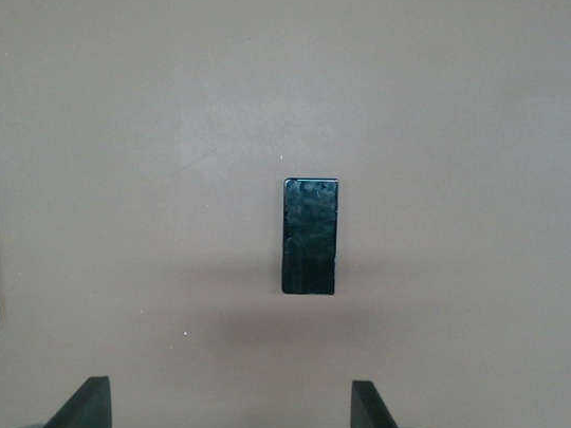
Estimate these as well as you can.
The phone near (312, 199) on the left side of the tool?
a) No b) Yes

a

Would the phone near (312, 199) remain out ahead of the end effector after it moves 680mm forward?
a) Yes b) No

b

